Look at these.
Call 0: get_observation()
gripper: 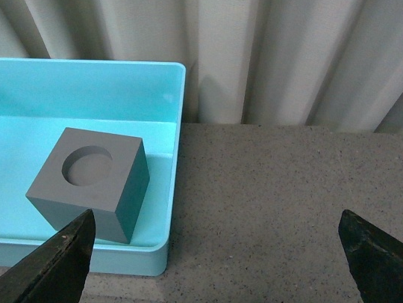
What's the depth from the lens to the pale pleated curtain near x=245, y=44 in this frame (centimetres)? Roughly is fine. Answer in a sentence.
The pale pleated curtain near x=245, y=44 appears at a camera distance of 35 cm.
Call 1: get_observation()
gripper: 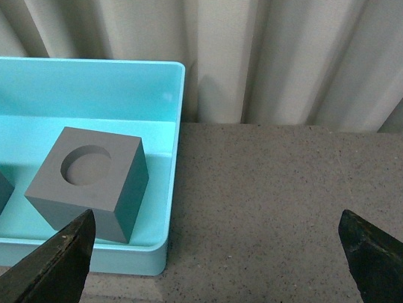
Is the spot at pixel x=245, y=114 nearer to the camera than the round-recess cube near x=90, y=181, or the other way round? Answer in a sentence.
Out of the round-recess cube near x=90, y=181 and the spot at pixel x=245, y=114, closest to the camera is the round-recess cube near x=90, y=181.
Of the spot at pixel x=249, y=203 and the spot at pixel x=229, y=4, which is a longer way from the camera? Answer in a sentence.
Looking at the spot at pixel x=249, y=203 and the spot at pixel x=229, y=4, the one further back is the spot at pixel x=249, y=203.
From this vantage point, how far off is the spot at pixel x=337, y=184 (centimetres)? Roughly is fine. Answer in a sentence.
In camera coordinates, the spot at pixel x=337, y=184 has a depth of 39 cm.
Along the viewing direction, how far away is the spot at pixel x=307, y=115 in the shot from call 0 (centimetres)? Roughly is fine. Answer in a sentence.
The spot at pixel x=307, y=115 in the shot from call 0 lies at roughly 45 cm from the camera.
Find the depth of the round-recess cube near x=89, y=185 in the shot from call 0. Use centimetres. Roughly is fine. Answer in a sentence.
As far as I can tell, the round-recess cube near x=89, y=185 in the shot from call 0 is 29 cm from the camera.
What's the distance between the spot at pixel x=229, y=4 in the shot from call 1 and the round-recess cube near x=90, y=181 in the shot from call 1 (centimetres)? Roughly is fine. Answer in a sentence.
The straight-line distance between the spot at pixel x=229, y=4 in the shot from call 1 and the round-recess cube near x=90, y=181 in the shot from call 1 is 23 cm.
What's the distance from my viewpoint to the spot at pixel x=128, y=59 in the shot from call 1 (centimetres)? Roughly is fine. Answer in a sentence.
Relative to the camera, the spot at pixel x=128, y=59 in the shot from call 1 sits at a depth of 38 cm.
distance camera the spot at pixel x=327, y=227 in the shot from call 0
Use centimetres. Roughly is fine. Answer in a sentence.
The estimated depth of the spot at pixel x=327, y=227 in the shot from call 0 from the camera is 35 cm.
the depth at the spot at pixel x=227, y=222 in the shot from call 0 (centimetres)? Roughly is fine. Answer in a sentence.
The spot at pixel x=227, y=222 in the shot from call 0 sits 35 cm from the camera.
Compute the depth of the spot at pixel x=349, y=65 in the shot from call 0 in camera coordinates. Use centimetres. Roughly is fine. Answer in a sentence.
The depth of the spot at pixel x=349, y=65 in the shot from call 0 is 42 cm.
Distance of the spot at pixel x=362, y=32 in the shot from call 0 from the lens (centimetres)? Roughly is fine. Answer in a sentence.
The spot at pixel x=362, y=32 in the shot from call 0 appears at a camera distance of 38 cm.
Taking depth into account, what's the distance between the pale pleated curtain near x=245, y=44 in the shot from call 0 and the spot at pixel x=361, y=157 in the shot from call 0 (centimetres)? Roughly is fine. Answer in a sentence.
In the real scene, the pale pleated curtain near x=245, y=44 in the shot from call 0 and the spot at pixel x=361, y=157 in the shot from call 0 are separated by 23 cm, point to point.
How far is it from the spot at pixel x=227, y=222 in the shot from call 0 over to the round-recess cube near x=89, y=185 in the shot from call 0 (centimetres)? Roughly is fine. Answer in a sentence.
As the crow flies, the spot at pixel x=227, y=222 in the shot from call 0 to the round-recess cube near x=89, y=185 in the shot from call 0 is 16 cm.
